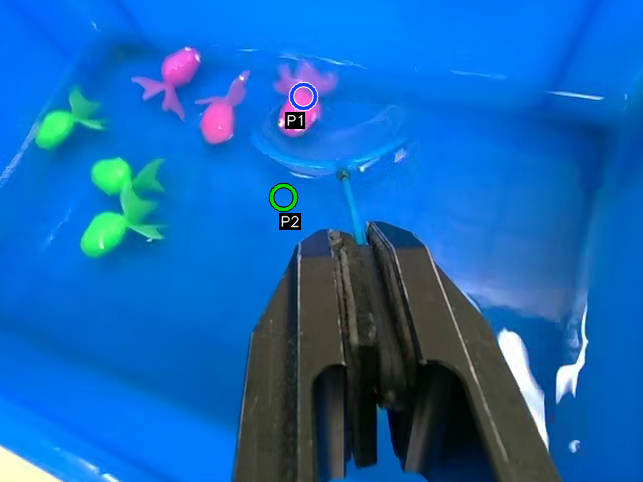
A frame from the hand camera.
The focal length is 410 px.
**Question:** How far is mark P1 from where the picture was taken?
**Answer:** Maybe 18.7 cm.

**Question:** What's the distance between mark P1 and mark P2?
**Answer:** My estimate is 4.8 cm.

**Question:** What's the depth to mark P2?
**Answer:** Roughly 18.3 cm.

